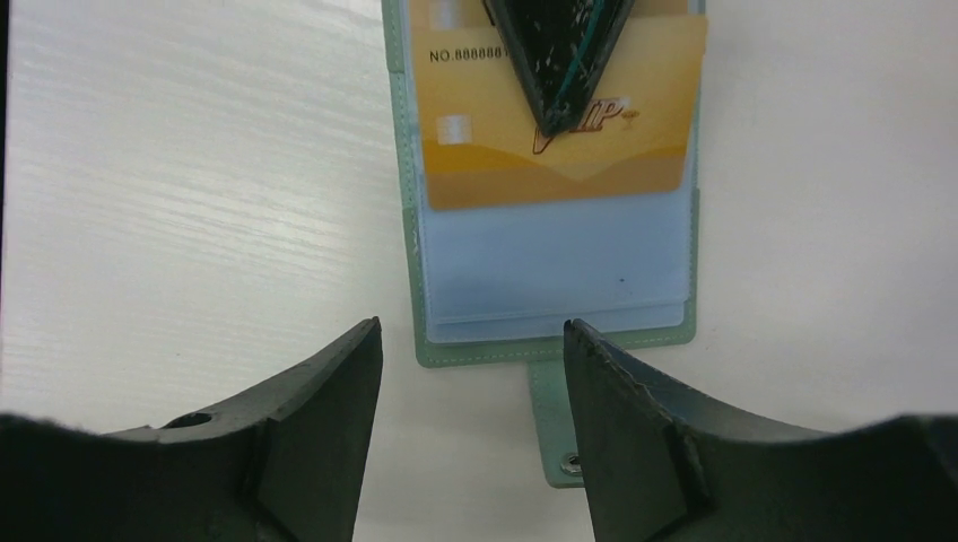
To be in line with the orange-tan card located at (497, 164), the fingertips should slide 8mm to the right.
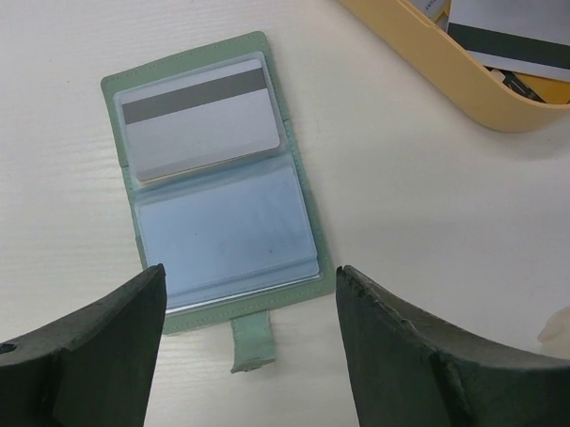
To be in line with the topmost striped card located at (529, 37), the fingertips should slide 147mm to the right.
